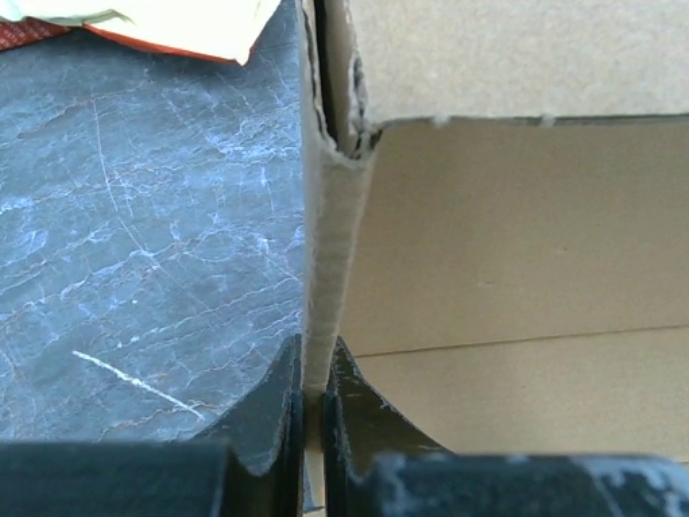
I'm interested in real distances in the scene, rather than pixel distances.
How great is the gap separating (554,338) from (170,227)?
19.4cm

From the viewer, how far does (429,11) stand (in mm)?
72

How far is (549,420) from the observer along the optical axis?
23.1 centimetres

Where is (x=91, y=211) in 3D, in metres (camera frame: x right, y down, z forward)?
(-0.133, -0.025, 0.272)

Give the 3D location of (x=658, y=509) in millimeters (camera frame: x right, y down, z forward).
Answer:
(19, 15, 32)

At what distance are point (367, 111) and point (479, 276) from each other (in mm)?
135

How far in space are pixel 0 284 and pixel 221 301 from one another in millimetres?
110

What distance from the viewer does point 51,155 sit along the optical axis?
288mm

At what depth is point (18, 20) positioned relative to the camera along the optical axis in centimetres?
28.6

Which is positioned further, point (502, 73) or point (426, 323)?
point (426, 323)

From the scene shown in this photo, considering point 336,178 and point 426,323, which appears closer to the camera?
point 336,178

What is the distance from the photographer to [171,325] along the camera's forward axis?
0.243 meters

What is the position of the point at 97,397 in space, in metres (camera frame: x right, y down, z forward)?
(-0.108, 0.061, 0.225)

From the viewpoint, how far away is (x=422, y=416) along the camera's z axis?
0.226 meters

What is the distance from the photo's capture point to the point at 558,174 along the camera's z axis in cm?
14.8

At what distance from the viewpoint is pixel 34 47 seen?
0.329 m

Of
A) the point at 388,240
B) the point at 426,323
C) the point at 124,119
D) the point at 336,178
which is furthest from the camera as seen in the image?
the point at 124,119

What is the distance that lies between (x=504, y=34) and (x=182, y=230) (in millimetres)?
223

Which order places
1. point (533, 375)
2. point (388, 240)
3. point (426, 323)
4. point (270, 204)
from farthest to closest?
1. point (270, 204)
2. point (533, 375)
3. point (426, 323)
4. point (388, 240)

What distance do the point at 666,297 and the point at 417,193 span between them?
0.449ft

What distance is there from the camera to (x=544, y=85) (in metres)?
0.066

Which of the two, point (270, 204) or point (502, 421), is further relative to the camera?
point (270, 204)
